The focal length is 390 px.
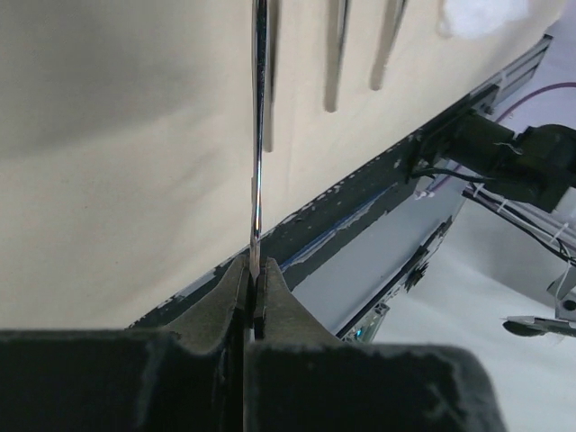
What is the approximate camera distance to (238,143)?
0.221m

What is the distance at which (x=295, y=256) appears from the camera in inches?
14.58

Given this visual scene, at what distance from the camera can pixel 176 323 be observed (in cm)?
8.3

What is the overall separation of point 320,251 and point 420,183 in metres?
0.221

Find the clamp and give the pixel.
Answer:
(257, 171)

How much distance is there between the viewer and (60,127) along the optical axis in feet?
0.469

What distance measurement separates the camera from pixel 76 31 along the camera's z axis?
0.128 m

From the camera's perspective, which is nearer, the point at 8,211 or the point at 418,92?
the point at 8,211

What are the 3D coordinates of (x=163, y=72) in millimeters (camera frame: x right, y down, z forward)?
(-53, -60, 161)

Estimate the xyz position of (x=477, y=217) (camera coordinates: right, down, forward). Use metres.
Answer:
(0.514, 0.004, 1.069)

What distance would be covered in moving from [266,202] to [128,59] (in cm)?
14.9

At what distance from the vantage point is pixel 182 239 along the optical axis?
234 mm

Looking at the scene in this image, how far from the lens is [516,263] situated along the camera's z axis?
3.498 ft

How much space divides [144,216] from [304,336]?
0.486 feet

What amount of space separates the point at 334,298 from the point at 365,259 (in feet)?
0.235

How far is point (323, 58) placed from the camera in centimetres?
23.3

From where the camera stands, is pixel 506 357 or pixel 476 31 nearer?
pixel 476 31

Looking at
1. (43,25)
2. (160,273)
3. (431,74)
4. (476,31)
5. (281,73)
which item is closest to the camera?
(43,25)
